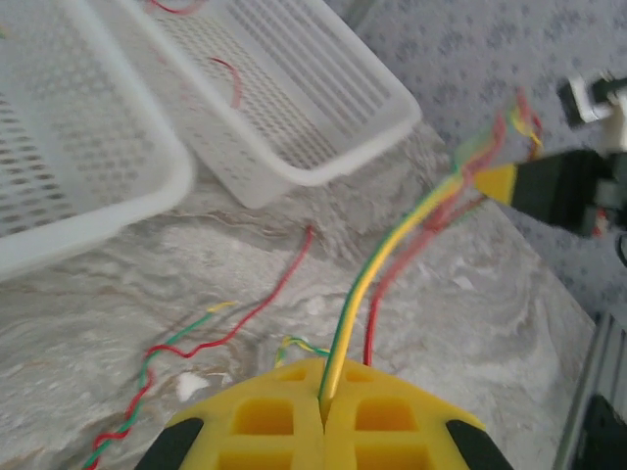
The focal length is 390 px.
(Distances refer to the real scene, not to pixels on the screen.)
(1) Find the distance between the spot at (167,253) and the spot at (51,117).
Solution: about 13.7 centimetres
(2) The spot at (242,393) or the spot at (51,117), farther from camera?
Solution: the spot at (51,117)
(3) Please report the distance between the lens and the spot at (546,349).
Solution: about 51.4 centimetres
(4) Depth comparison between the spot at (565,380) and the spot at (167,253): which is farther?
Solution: the spot at (565,380)
